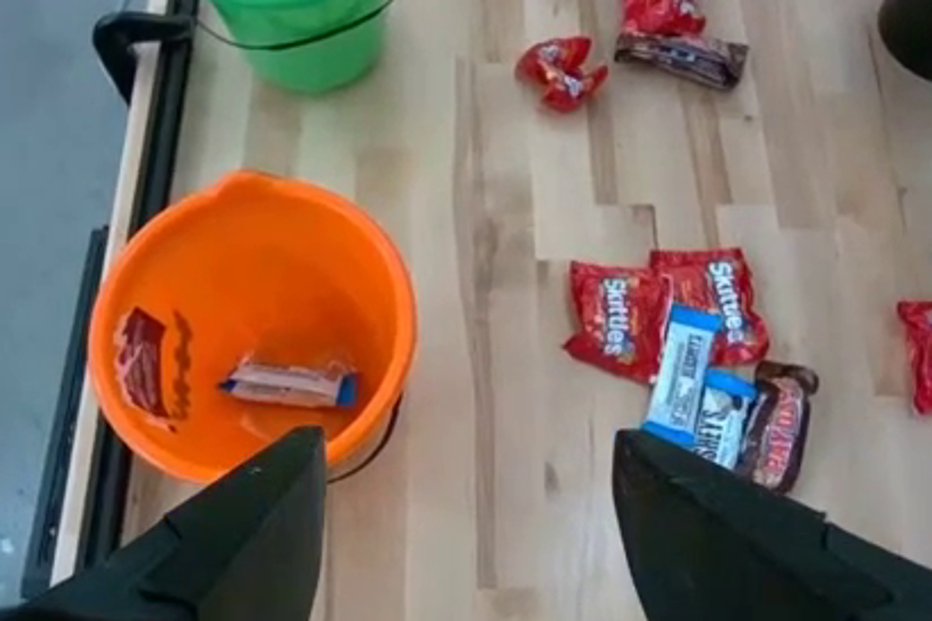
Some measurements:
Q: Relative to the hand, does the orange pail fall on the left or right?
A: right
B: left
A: B: left
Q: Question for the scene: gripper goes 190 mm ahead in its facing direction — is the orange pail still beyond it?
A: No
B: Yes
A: B: Yes
